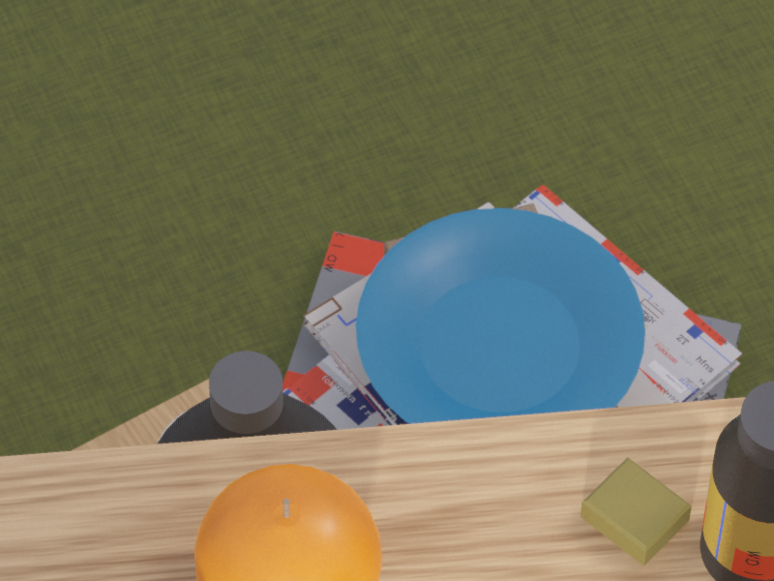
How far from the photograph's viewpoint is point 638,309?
174.0cm

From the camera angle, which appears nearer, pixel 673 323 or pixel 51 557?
pixel 51 557

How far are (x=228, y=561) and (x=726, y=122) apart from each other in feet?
2.236

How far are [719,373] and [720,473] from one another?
487 millimetres

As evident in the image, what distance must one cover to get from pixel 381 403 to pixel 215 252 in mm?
149

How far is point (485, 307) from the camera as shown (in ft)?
5.764

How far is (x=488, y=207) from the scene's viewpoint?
1.828m

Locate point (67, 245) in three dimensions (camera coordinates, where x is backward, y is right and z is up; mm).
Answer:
(-1860, -167, 23)

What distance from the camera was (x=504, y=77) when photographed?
192.1 cm

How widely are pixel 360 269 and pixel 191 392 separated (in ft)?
0.354

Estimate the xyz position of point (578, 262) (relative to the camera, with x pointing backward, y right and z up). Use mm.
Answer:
(-1760, 94, 14)

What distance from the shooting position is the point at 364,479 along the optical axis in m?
1.378

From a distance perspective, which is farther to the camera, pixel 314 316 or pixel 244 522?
pixel 314 316

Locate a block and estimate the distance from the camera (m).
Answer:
(636, 511), 1.355 m

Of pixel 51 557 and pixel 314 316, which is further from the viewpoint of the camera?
pixel 314 316

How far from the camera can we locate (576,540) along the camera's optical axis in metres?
1.364

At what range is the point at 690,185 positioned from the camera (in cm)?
188.3

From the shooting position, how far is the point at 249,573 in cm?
129.2
